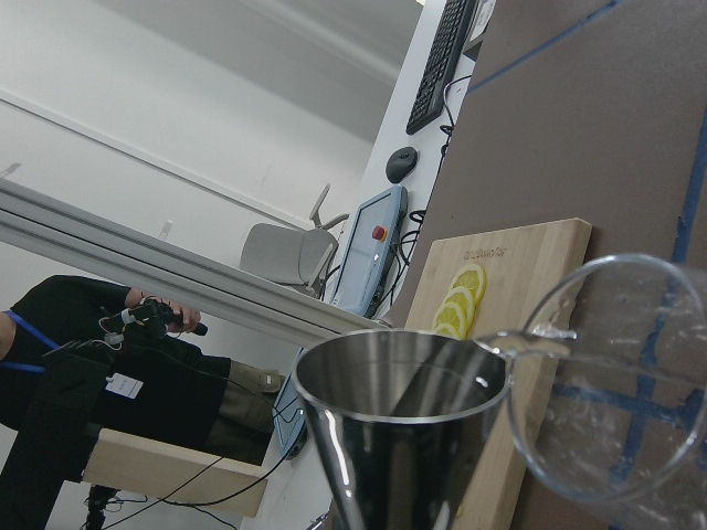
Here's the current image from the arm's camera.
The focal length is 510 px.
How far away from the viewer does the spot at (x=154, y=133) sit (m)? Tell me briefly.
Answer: 2.41 meters, roughly.
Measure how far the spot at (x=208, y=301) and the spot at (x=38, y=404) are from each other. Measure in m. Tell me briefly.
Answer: Approximately 0.72 meters.
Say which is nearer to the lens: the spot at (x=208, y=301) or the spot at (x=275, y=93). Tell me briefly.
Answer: Going with the spot at (x=208, y=301).
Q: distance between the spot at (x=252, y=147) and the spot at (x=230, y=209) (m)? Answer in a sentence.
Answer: The distance is about 0.33 meters.
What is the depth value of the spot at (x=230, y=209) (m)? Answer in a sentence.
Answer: I'd say 2.52 meters.
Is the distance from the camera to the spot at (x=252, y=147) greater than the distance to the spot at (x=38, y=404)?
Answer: Yes
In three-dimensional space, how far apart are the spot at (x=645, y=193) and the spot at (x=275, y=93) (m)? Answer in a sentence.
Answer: They're about 2.46 meters apart.
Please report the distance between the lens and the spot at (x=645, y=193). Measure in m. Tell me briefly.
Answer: Roughly 0.39 meters from the viewpoint.
